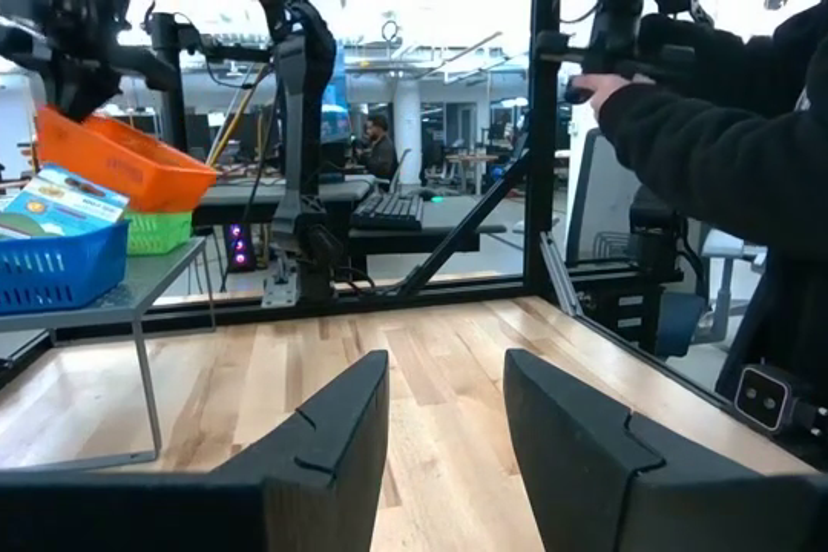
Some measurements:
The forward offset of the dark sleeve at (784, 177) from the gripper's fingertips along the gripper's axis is 27 centimeters.
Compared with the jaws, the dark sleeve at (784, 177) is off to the right.
